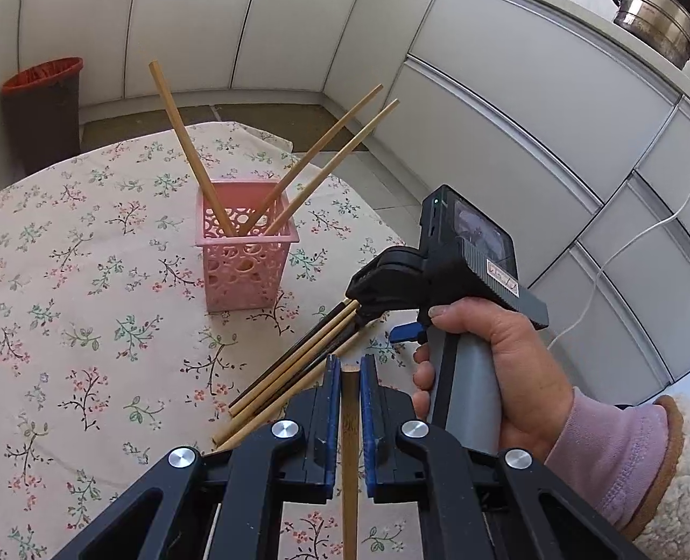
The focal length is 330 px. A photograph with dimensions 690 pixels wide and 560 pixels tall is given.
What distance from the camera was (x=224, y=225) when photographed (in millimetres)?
262

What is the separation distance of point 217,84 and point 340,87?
0.481m

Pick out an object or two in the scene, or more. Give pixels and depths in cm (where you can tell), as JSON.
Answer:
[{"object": "loose chopsticks", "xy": [294, 368], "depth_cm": 28.4}, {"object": "cabinets", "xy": [541, 110], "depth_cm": 60.3}, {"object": "table", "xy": [57, 309]}, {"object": "pink basket", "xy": [248, 266], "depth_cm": 26.1}]

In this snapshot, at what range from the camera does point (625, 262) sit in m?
0.527

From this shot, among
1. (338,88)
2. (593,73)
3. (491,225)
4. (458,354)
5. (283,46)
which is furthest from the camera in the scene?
(338,88)

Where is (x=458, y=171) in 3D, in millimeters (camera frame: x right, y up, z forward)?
(316, 305, 857)

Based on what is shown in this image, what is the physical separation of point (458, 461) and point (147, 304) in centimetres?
30.4

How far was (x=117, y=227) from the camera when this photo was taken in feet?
1.047

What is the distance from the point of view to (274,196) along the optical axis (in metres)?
0.279

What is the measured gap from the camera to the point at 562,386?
0.135 m

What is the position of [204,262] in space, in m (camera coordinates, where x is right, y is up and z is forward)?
(-0.108, 0.014, 0.239)

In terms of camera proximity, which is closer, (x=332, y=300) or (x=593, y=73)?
(x=332, y=300)

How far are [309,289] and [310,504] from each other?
21.5 centimetres

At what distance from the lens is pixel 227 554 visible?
0.039m

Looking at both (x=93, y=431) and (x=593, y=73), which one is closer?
(x=93, y=431)

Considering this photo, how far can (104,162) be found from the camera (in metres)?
0.362

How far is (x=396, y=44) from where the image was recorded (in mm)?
882

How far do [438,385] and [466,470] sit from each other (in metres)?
0.116
